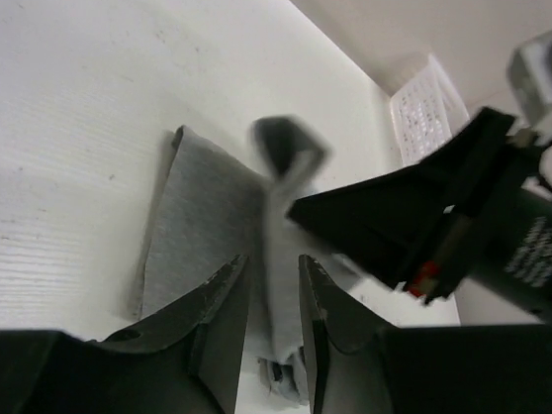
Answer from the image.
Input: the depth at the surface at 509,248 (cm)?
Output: 18
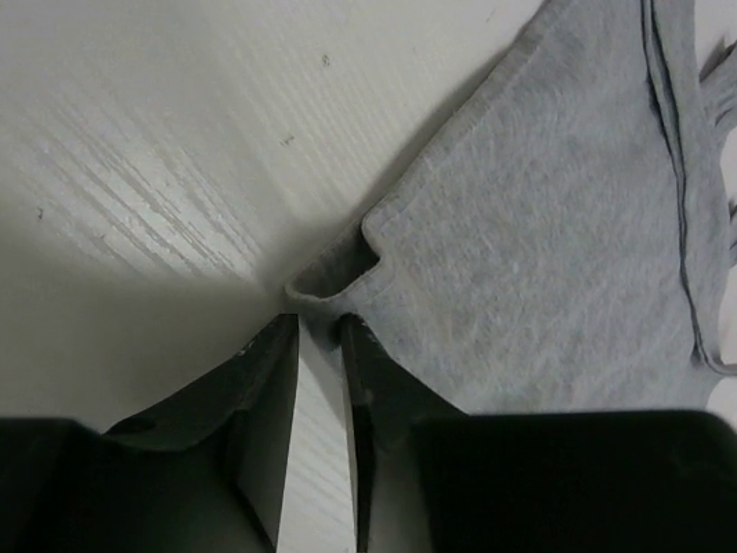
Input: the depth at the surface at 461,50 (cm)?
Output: 18
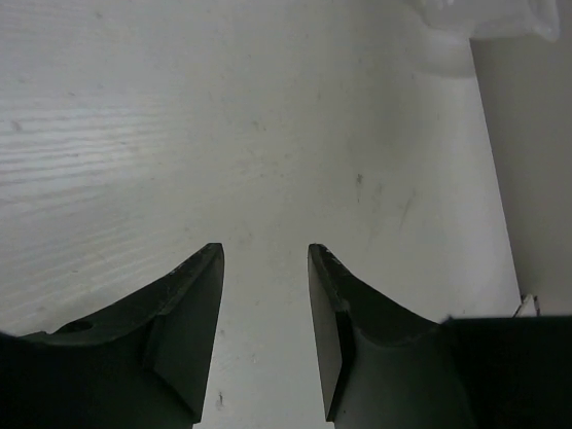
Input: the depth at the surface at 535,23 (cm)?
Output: 45
